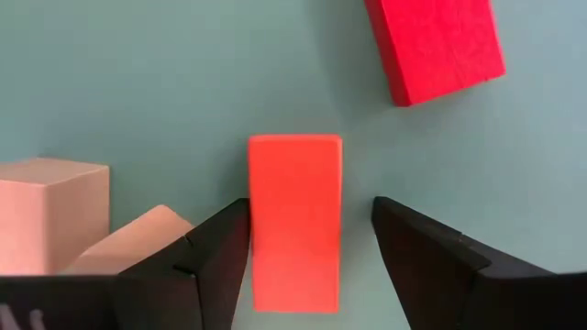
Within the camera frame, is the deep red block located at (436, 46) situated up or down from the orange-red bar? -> up
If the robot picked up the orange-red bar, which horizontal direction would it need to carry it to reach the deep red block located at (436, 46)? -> right
